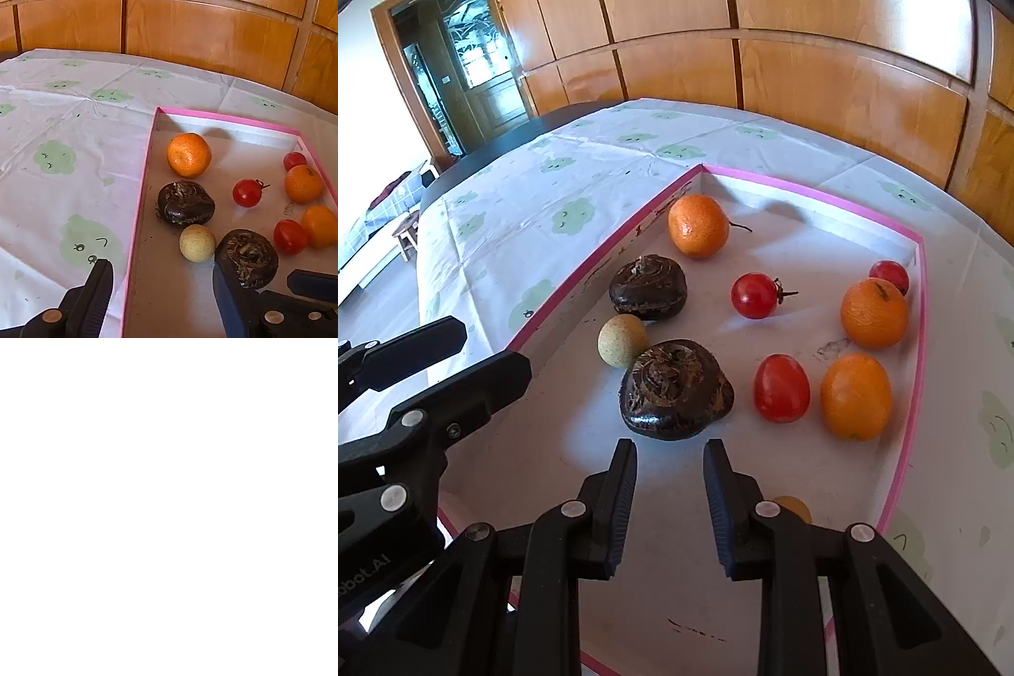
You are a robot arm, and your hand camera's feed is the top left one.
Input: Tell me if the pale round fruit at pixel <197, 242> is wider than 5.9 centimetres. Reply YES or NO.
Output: NO
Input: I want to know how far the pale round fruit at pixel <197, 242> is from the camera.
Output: Roughly 17.8 centimetres from the viewpoint.
